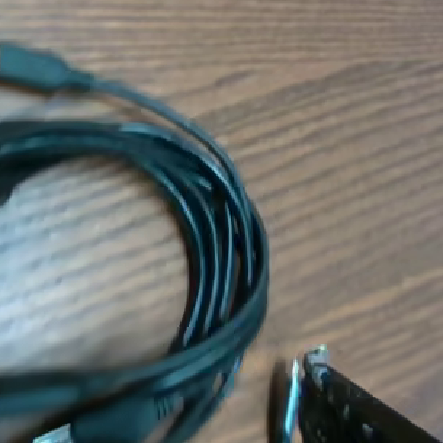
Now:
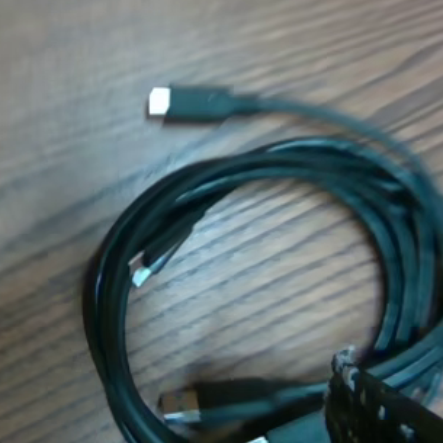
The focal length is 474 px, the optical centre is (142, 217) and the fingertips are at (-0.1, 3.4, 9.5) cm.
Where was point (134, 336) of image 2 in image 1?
out of view
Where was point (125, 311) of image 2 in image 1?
out of view
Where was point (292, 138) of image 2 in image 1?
[122, 123]
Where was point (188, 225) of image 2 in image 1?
[6, 188]
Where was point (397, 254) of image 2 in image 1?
[207, 248]
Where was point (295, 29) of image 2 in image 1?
[132, 25]
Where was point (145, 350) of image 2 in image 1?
out of view
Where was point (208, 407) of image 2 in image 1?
[7, 401]
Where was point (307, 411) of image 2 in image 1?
[118, 400]
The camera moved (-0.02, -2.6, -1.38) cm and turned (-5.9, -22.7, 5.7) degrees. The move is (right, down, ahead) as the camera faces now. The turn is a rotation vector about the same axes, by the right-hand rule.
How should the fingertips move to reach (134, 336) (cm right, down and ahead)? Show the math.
In image 1: out of view, so can't triangulate
Depth ~ 17.6 cm
Right of the camera = (x - centre x) * depth / focal length = (134 - 142) * 17.6 / 474 = -0.3 cm
Down from the camera = (y - centre y) * depth / focal length = (336 - 217) * 17.6 / 474 = 4.4 cm
Offset = (right, down, depth) - fingertips = (-0.3, 4.4, 17.6) - (-0.1, 3.4, 9.5) = (-0.2, 1.0, 8.1) cm
Between the fingers? no
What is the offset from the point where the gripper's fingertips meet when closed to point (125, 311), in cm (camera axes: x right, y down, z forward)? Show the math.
In image 1: out of view, so can't triangulate
Depth ~ 16.6 cm
Right of the camera = (x - centre x) * depth / focal length = (125 - 142) * 16.6 / 474 = -0.6 cm
Down from the camera = (y - centre y) * depth / focal length = (311 - 217) * 16.6 / 474 = 3.3 cm
Offset = (right, down, depth) - fingertips = (-0.6, 3.3, 16.6) - (-0.1, 3.4, 9.5) = (-0.5, -0.1, 7.1) cm
Between the fingers? no
